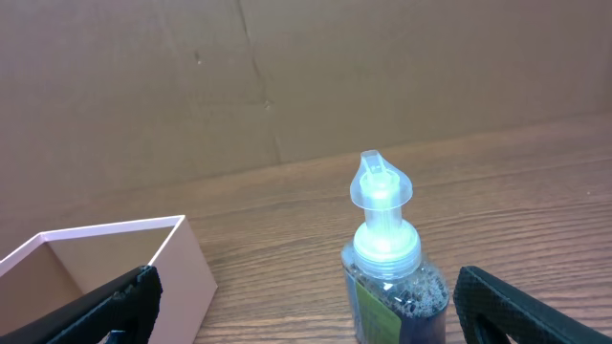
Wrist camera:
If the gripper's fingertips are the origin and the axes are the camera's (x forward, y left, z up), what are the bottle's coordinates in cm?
(9.4, -5.7, -3.4)
